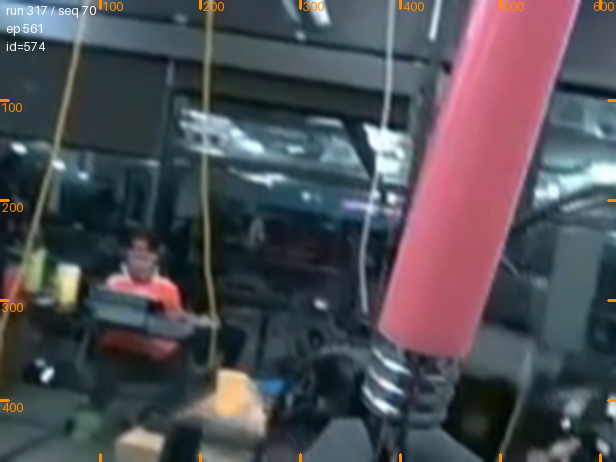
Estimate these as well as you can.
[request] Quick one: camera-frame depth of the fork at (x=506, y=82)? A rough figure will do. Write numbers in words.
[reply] Nine centimetres.
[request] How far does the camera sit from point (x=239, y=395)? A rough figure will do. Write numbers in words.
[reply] Two hundred twenty-nine centimetres.
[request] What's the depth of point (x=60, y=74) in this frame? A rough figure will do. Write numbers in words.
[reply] Four hundred eighty-eight centimetres.
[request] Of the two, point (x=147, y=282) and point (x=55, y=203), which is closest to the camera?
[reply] Point (x=147, y=282).
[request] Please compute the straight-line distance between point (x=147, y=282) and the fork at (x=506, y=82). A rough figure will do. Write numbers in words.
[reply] Four hundred fifteen centimetres.
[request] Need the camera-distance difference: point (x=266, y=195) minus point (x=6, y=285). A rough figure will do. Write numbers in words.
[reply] Seventy-eight centimetres.
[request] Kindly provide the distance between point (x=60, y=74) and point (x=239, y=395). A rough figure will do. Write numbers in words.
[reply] Three hundred twelve centimetres.
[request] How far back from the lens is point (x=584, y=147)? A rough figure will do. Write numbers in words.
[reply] Four hundred eighty-nine centimetres.
